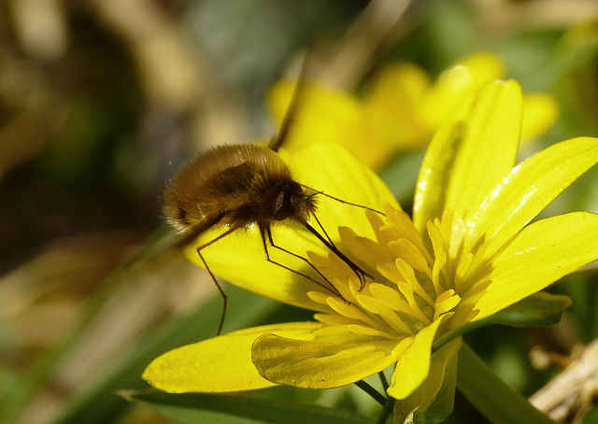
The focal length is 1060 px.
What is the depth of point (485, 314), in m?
0.064
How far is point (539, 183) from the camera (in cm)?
7.0
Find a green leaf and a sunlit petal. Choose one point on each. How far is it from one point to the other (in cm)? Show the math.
Green leaf: pixel (519, 316), depth ~ 6.5 cm
Sunlit petal: pixel (218, 361), depth ~ 6.9 cm
Gap across the image ~ 1.9 cm
Depth gap = 6.9 - 6.5 = 0.4 cm
Total distance = sqrt(gap across the image**2 + depth gap**2) = sqrt(1.9**2 + 0.4**2) = 1.9 cm
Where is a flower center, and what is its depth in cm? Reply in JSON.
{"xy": [395, 277], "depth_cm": 7.2}
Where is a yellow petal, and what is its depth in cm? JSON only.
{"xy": [330, 213], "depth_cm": 8.0}
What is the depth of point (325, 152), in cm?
8.2
